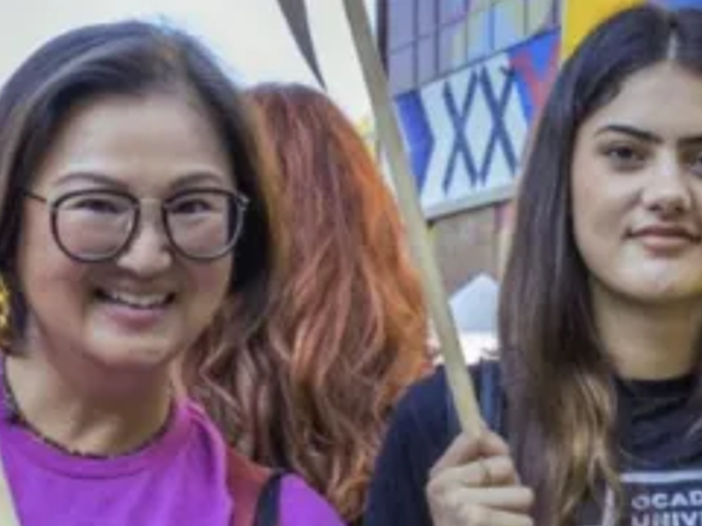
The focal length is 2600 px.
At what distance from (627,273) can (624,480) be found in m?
0.21

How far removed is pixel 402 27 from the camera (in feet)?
115

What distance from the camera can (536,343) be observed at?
2.58 metres

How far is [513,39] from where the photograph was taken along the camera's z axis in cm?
3063

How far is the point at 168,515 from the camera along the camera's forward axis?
88.8 inches

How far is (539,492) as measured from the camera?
2468 mm

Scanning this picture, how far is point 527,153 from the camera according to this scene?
2.75m

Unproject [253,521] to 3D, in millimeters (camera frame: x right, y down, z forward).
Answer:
(-83, 226, 2286)

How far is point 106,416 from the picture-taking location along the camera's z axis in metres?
2.30

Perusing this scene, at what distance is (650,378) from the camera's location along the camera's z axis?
8.51ft

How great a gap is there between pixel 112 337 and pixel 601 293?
1.98 ft

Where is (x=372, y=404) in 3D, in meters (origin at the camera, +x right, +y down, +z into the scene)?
(0.03, 0.16, 3.02)

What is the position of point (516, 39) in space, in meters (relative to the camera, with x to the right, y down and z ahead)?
(1.96, -2.61, 30.55)

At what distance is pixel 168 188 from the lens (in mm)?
2228
